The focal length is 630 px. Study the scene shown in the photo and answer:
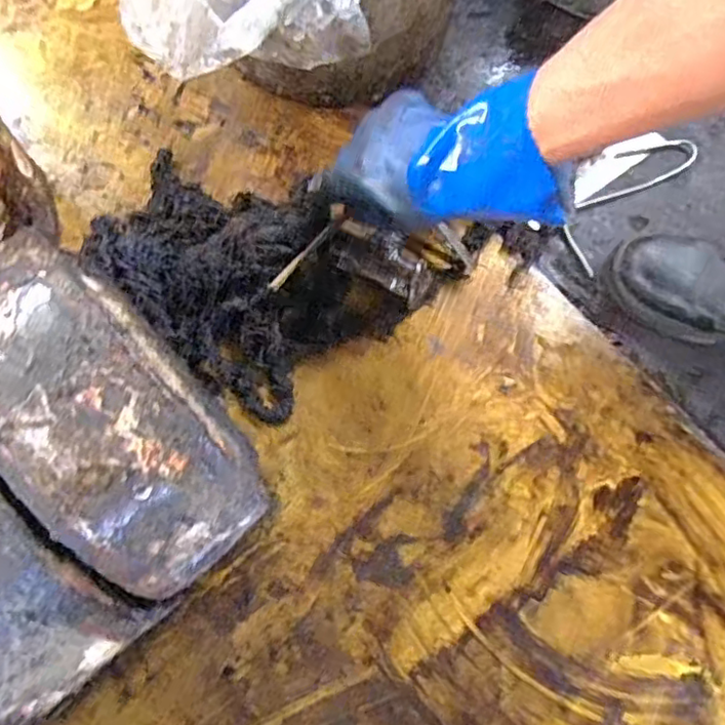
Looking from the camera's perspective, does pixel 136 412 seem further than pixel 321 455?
No

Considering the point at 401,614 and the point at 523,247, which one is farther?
the point at 523,247

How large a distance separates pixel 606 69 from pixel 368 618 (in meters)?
0.452

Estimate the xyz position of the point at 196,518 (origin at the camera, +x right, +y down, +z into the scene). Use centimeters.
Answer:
(-9.8, 9.1, 37.4)

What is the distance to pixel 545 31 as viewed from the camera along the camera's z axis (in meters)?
0.745

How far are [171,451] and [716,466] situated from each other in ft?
1.653

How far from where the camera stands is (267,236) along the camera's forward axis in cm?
57.8

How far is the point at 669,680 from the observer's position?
1.773 feet

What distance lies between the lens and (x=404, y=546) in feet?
1.863

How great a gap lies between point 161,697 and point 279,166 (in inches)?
20.19

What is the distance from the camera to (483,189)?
46.1 cm

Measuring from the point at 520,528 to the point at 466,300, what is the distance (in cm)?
22.3

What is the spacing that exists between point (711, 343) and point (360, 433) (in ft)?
1.180

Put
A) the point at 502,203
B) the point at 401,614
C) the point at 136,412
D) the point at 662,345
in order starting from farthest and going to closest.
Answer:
the point at 662,345
the point at 401,614
the point at 502,203
the point at 136,412

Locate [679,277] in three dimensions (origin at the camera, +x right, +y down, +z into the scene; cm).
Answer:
(30.6, -8.2, 61.2)

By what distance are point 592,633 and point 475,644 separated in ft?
0.338

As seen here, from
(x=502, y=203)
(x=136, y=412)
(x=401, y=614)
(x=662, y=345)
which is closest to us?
(x=136, y=412)

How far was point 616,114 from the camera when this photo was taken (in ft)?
1.228

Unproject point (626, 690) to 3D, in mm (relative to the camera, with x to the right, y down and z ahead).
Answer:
(222, 277, 538)

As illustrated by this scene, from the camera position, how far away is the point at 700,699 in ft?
1.758

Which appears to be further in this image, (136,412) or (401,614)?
(401,614)

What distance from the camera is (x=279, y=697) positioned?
52.9 centimetres

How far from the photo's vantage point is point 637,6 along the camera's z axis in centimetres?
34.4
